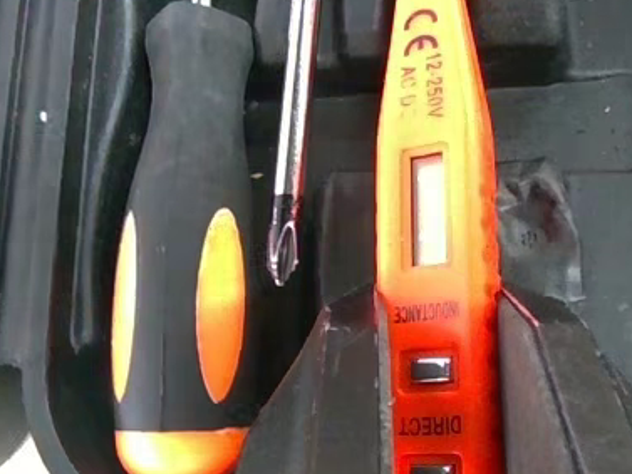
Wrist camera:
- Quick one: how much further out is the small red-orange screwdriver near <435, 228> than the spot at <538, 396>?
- about 2.5 cm
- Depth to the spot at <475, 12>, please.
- about 11.1 cm
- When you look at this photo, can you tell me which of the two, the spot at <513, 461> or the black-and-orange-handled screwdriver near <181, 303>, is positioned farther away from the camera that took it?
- the black-and-orange-handled screwdriver near <181, 303>
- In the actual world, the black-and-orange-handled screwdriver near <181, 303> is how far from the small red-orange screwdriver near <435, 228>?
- about 4.1 cm
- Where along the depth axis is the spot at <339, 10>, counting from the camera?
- about 12.0 cm
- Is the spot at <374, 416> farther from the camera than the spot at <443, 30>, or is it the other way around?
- the spot at <443, 30>
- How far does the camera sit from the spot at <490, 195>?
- about 9.7 cm
